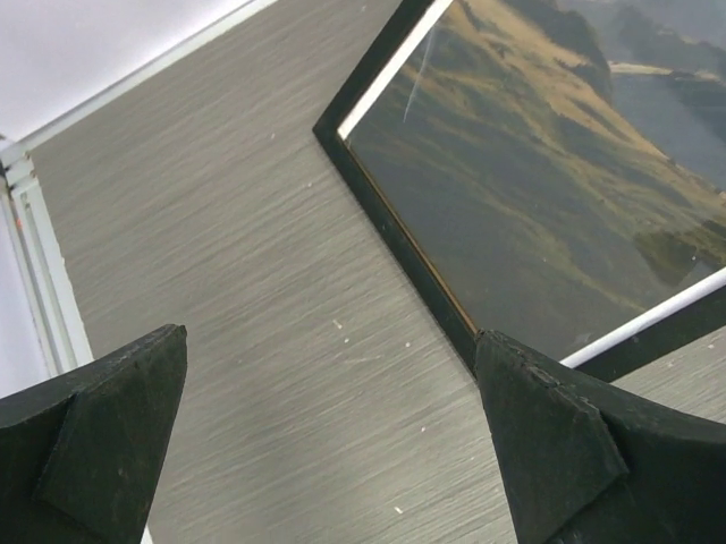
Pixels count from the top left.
Checking: how far is the point at (470, 469) from my camera right now?
Answer: about 16.1 in
What is the distance between the camera and the point at (116, 519)?
Answer: about 3.9 in
Is it more than 9 in from the camera to the point at (178, 153)? (yes/no)
Answer: yes
